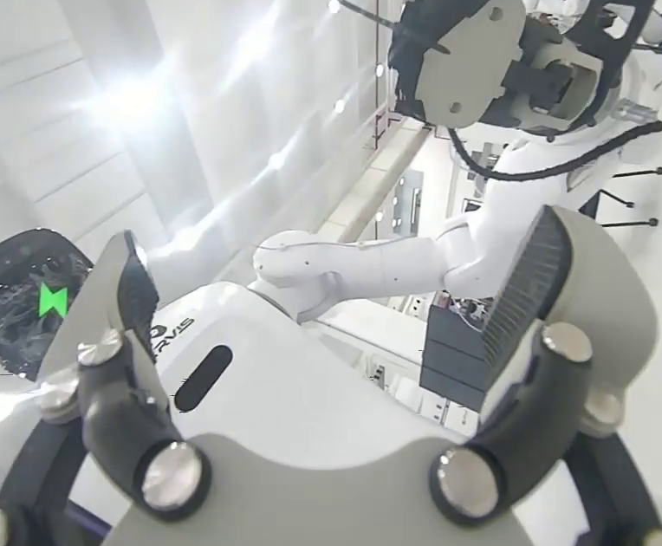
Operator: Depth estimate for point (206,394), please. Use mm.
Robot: Roughly 392 mm.
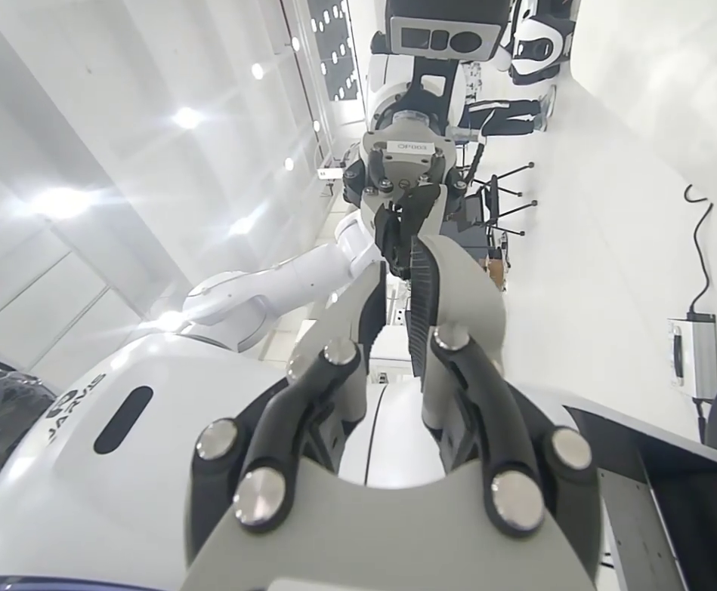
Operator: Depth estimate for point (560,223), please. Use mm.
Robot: Roughly 2348 mm.
